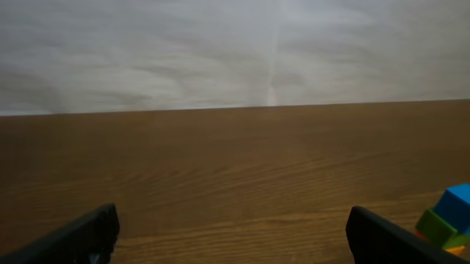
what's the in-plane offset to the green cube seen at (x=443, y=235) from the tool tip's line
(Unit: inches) Right by 7.3 inches, down by 4.1 inches.
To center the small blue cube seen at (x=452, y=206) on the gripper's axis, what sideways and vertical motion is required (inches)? Right by 7.4 inches, down by 3.0 inches.
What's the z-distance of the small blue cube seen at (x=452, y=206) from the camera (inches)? About 8.1 inches.
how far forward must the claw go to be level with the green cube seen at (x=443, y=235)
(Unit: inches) About 3.6 inches.
